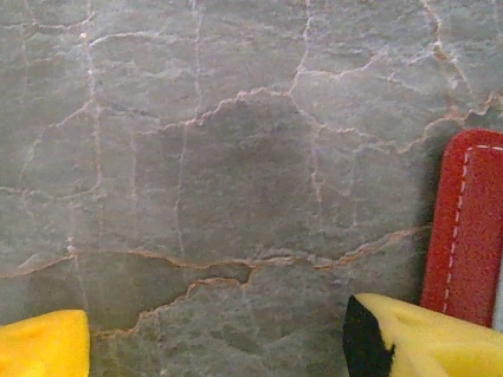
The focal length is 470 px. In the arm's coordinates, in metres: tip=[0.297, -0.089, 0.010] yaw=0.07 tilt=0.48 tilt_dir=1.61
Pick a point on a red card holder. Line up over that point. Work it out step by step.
Red card holder: at (481, 158)
Spot straight below the gripper: (216, 316)
Gap right in the picture ≈ 0.052 m
Gap up in the picture ≈ 0.031 m
Picture right, in the arm's axes = (cos(yaw), sin(yaw)) = (cos(0.07), sin(0.07)) = (0.998, 0.070)
Picture up, in the arm's axes = (-sin(yaw), cos(yaw)) = (-0.070, 0.998)
Move = gap right × picture right + gap up × picture up = 0.052 × (0.998, 0.070) + 0.031 × (-0.070, 0.998) = (0.050, 0.035) m
Goal = tip + move = (0.297, -0.089) + (0.050, 0.035) = (0.347, -0.054) m
Distance to move = √(0.050² + 0.035²) = 0.061 m
Lined up to begin with (within 0.02 m)? 0.061 ≥ 0.02, so no
